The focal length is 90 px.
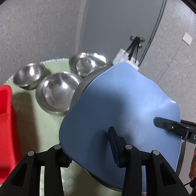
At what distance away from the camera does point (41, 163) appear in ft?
0.19

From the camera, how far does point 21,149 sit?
17.9 cm

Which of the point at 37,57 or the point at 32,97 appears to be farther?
the point at 37,57

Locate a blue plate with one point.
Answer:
(122, 114)

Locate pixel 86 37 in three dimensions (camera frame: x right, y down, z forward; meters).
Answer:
(-0.166, -0.938, 1.246)

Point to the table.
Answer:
(42, 125)

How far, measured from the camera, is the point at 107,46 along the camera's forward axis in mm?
1168

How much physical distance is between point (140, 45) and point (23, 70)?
1.13m

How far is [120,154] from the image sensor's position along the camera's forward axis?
0.07 meters

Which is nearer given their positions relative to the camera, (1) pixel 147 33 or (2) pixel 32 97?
(2) pixel 32 97

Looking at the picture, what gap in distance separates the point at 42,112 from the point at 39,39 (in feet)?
3.31

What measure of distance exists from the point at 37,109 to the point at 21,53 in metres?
0.90

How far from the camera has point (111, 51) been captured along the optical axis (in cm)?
120.1

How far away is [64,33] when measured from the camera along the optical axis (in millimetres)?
1038

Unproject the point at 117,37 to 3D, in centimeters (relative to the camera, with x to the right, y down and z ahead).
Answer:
(25.2, -76.9, 101.0)

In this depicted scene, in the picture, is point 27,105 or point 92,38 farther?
point 92,38

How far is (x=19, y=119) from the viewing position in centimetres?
23.5

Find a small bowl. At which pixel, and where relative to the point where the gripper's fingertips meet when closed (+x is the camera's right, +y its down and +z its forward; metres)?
[29, 77], offset (-0.297, -0.145, 0.212)

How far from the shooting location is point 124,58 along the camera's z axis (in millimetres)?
1064

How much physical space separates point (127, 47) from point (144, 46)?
0.724 feet

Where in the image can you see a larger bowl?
[58,95]
